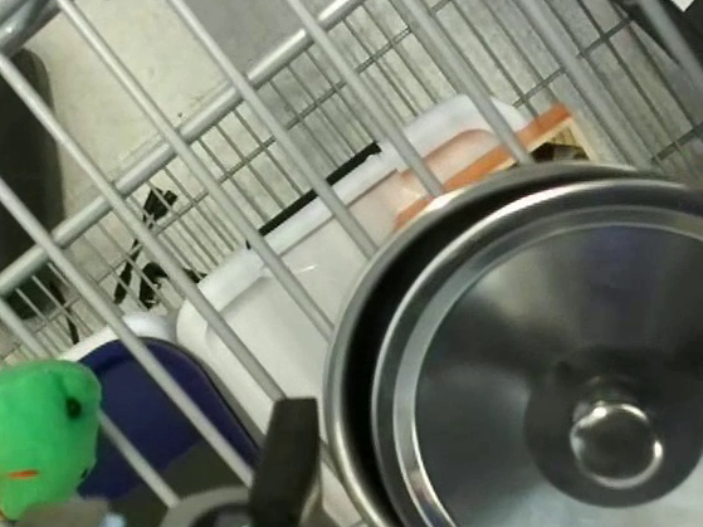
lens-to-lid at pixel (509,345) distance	7.4 inches
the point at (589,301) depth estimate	7.1 inches
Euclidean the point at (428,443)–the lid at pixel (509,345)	1.1 inches
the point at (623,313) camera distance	7.1 inches
